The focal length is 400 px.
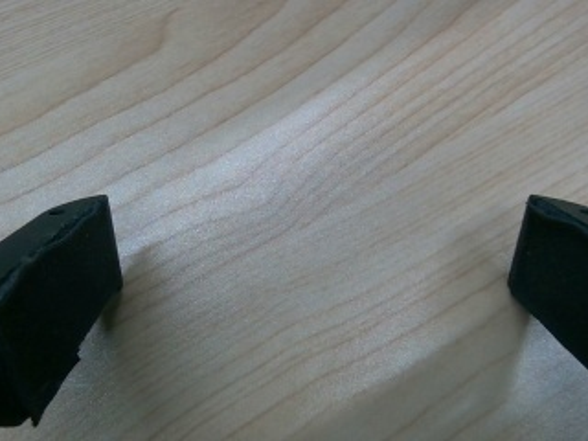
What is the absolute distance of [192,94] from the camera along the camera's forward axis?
11.3 cm

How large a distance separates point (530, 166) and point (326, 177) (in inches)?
2.23

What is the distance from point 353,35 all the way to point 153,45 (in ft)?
0.20

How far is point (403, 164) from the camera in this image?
0.11 meters

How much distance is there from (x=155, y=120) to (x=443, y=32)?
0.09m

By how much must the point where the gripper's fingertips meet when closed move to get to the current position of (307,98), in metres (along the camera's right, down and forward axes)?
(-0.004, -0.042, 0.002)

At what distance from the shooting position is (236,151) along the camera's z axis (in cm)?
10.7

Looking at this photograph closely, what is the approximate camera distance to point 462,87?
119mm

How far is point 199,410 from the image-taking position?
8.4cm

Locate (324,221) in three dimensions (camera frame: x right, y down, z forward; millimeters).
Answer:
(8, 0, 101)

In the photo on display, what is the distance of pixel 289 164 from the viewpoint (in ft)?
0.35

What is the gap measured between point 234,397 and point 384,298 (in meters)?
0.04

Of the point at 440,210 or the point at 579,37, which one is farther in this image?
the point at 579,37

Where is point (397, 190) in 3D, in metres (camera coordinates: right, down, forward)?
(0.027, -0.008, 0.105)

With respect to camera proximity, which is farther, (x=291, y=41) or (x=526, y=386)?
(x=291, y=41)

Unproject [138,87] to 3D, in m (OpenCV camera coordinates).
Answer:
(-0.045, -0.038, 0.113)

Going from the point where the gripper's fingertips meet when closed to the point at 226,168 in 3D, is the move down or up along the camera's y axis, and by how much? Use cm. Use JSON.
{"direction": "up", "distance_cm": 2.0}

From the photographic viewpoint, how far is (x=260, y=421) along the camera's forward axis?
0.276 ft

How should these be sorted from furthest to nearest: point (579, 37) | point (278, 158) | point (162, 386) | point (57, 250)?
point (579, 37) → point (278, 158) → point (162, 386) → point (57, 250)

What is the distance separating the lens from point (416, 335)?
92 mm

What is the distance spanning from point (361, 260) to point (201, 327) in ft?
0.14

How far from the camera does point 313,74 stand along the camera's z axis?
11.8 cm

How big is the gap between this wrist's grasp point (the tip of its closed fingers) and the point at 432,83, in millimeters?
58

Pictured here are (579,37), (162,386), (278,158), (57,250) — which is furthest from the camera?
(579,37)

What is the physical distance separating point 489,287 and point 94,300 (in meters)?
0.09

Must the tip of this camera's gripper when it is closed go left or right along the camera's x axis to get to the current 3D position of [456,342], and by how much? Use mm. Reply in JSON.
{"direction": "right", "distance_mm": 29}
